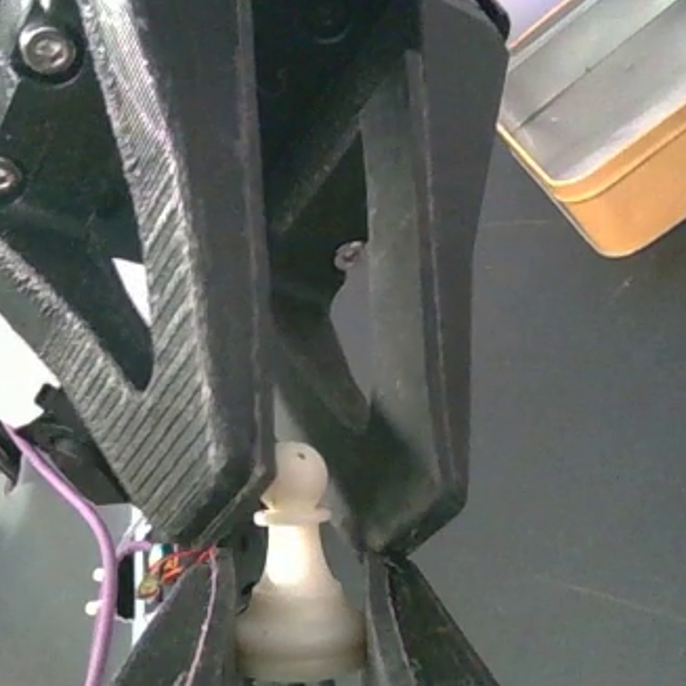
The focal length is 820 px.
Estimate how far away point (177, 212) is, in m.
0.08
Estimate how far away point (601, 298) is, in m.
0.42
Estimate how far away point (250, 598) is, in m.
0.09
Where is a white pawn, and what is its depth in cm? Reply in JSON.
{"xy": [298, 630], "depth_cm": 8.4}
